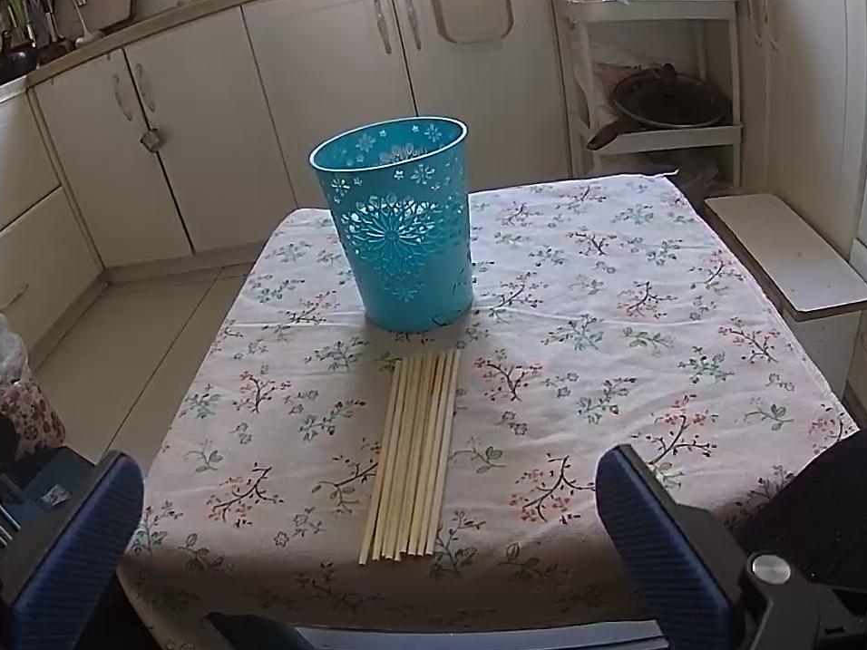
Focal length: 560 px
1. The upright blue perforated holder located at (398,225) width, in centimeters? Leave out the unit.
11.1
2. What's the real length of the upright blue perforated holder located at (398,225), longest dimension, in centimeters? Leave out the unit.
19.7
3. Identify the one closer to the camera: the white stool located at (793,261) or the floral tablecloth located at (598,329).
floral tablecloth
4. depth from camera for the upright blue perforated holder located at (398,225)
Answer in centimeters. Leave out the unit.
42.5
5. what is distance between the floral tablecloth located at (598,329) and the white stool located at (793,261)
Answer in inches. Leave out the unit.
21.3
